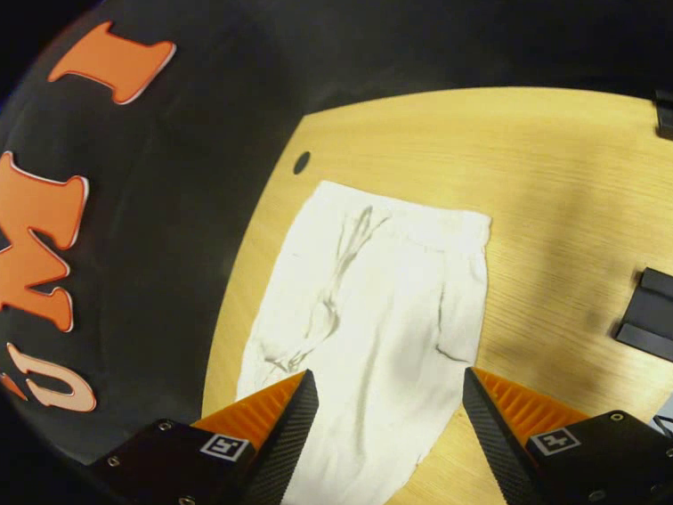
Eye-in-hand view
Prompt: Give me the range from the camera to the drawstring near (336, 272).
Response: Approx. 331 mm

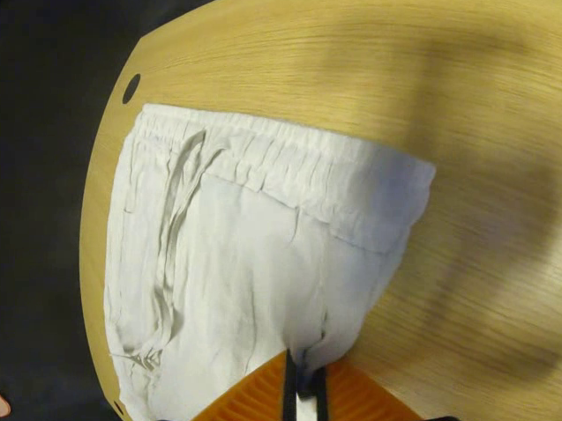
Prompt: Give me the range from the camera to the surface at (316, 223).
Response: Approx. 130 mm

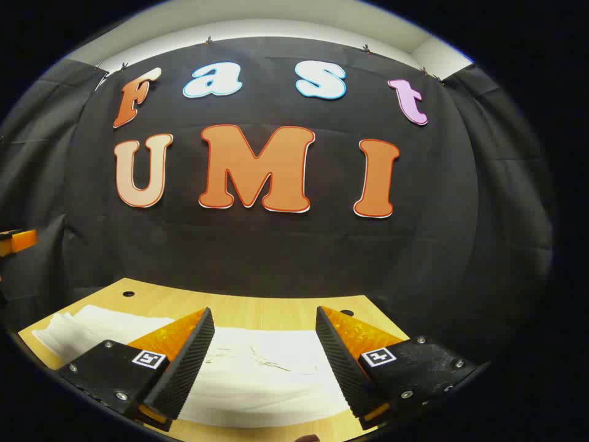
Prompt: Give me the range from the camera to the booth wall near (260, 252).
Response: Approx. 655 mm

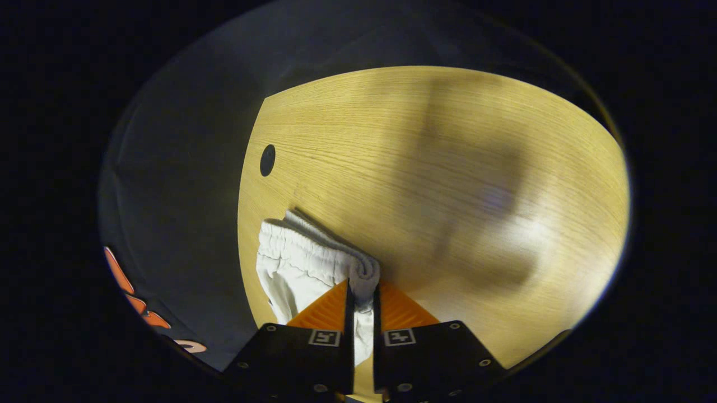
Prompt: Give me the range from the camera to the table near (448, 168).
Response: Approx. 121 mm

